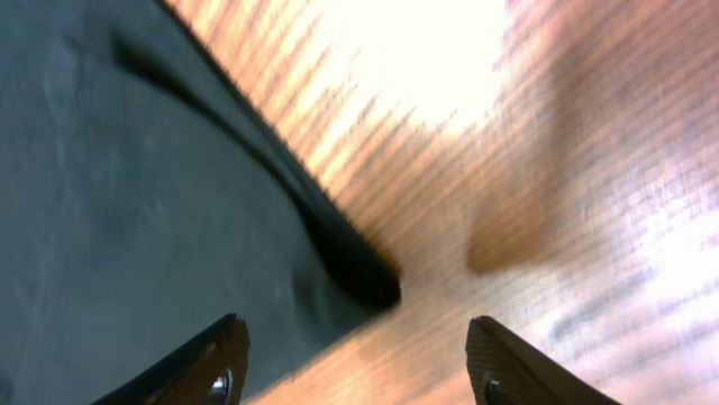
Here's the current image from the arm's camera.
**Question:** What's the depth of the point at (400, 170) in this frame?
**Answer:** 10.6 centimeters

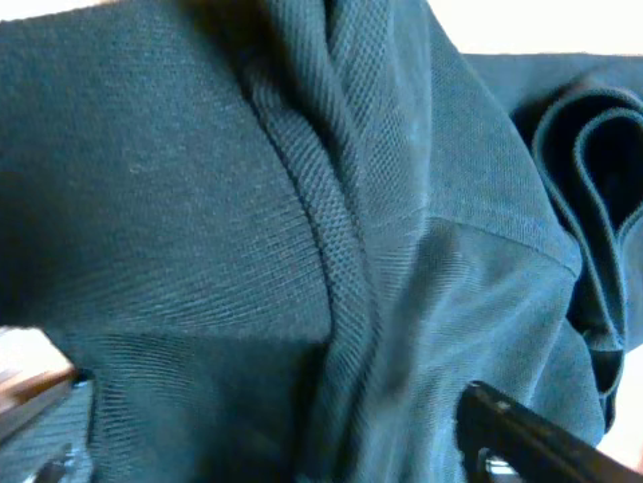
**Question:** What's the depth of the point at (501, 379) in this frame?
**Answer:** 16.7 centimeters

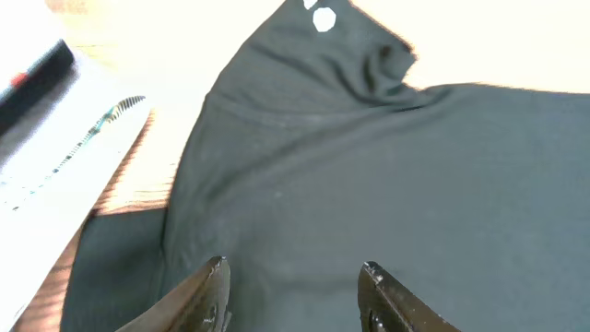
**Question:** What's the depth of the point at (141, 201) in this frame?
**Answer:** 22.6 centimeters

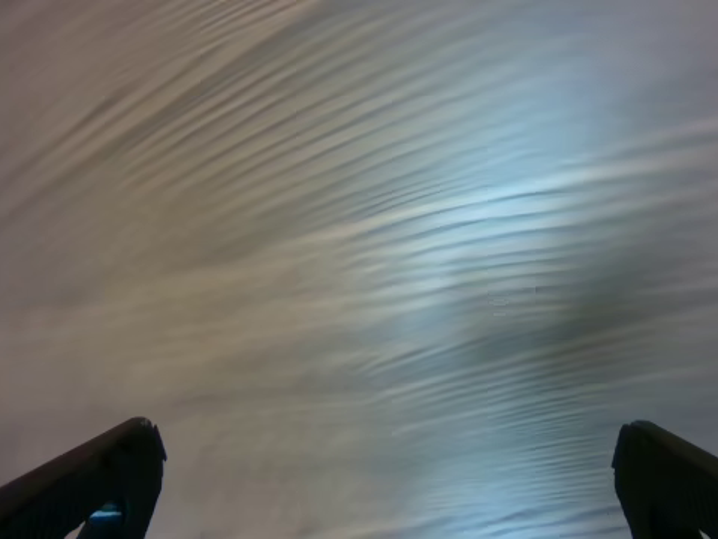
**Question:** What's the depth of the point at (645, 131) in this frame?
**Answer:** 21.4 centimeters

